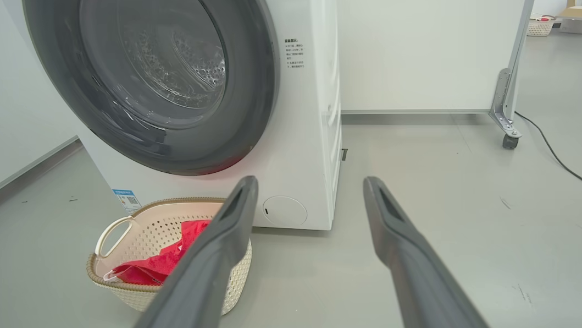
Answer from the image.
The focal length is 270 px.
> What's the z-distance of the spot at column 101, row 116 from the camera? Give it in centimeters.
57.9
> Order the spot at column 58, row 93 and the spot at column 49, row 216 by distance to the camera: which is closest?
spot at column 58, row 93
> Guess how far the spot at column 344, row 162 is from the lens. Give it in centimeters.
97.3
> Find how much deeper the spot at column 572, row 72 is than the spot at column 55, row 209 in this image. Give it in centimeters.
46.7
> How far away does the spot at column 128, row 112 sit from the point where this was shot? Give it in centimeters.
59.6
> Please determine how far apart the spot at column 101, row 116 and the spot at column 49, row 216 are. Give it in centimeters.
63.0
